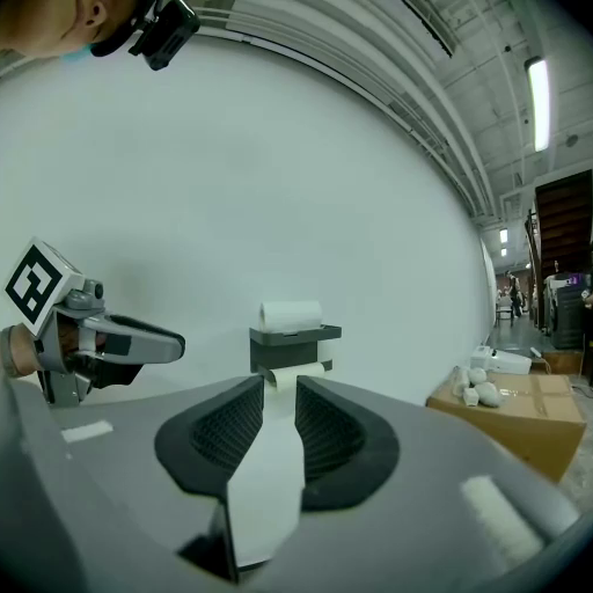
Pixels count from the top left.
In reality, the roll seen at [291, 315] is 5.5 cm wide.
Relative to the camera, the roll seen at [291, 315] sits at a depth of 29.9 cm.
